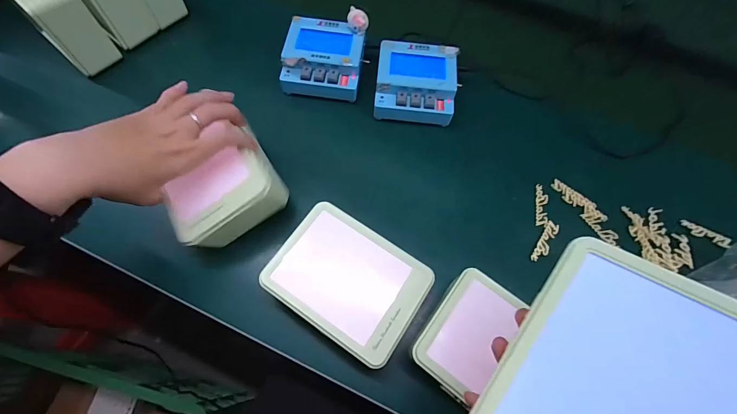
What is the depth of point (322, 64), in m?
0.43
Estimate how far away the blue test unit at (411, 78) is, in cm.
44.8
